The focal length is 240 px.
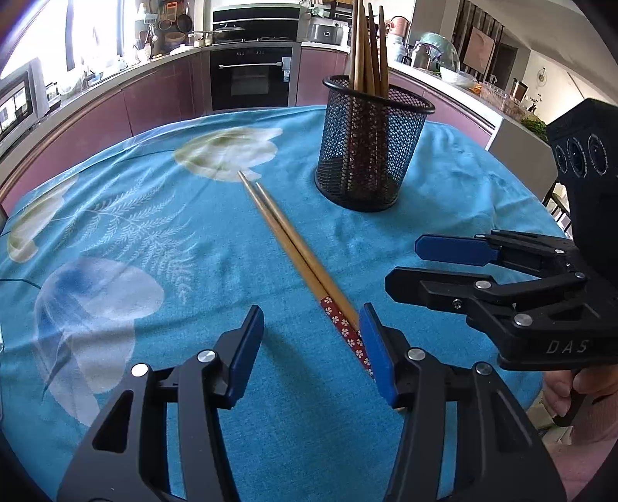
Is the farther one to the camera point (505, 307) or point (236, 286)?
point (236, 286)

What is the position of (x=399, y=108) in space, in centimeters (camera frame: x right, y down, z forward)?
(5.5, -8.8, 12.3)

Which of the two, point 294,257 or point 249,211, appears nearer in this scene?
point 294,257

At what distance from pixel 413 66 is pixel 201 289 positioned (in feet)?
4.628

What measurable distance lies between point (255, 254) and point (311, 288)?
0.148 ft

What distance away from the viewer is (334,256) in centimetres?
16.3

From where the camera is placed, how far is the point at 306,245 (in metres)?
0.167

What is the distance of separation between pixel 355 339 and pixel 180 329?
101 mm

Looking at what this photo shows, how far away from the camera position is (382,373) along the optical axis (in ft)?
0.252

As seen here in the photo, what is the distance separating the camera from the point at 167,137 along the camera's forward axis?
243 millimetres

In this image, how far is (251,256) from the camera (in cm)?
15.6

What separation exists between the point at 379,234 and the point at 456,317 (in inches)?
3.43

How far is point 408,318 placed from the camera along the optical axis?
0.451 feet

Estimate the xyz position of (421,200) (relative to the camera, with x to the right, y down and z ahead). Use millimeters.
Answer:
(110, -49, 217)

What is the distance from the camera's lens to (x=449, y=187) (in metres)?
0.244

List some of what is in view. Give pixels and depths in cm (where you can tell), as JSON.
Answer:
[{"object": "oven", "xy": [251, 77], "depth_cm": 173.3}, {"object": "black mesh cup", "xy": [372, 145]}]

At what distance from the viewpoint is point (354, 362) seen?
118 mm

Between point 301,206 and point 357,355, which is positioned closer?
point 357,355
